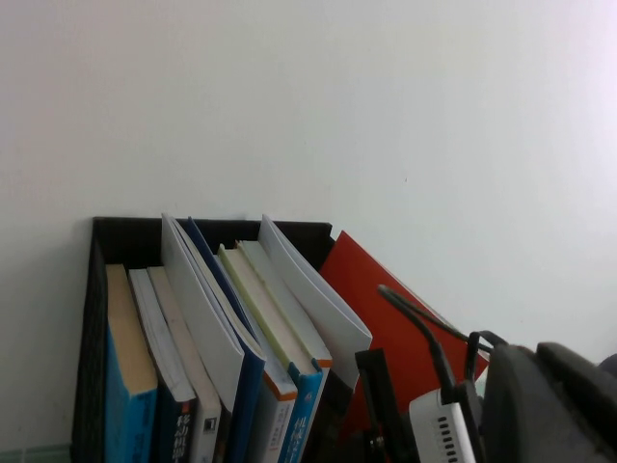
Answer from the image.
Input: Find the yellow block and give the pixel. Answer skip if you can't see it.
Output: skip
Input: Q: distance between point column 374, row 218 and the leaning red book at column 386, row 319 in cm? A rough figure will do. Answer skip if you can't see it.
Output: 16
